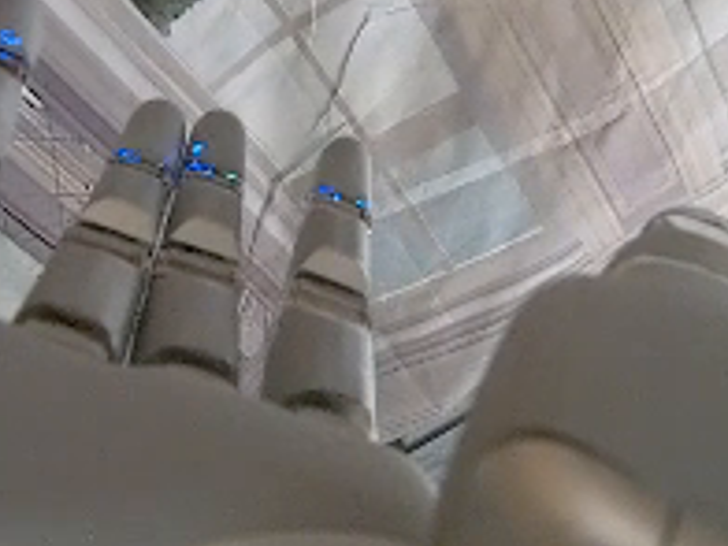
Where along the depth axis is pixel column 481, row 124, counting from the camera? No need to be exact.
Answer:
approximately 655 millimetres
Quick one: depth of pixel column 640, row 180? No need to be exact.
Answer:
approximately 692 millimetres
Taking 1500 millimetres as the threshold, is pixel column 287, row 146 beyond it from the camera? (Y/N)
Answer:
N
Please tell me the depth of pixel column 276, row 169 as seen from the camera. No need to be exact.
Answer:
approximately 699 millimetres
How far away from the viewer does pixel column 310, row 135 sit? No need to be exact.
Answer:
approximately 679 millimetres
